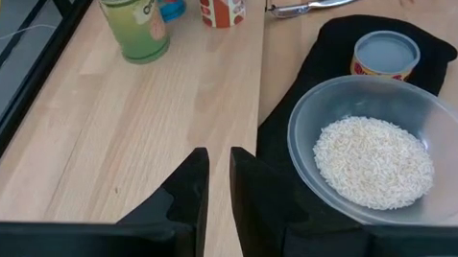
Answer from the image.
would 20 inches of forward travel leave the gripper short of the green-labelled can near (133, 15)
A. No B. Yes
A.

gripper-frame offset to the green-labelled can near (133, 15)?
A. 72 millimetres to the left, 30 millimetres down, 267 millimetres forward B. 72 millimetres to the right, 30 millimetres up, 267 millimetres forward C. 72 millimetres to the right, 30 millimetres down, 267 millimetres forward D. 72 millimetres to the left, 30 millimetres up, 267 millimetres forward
D.

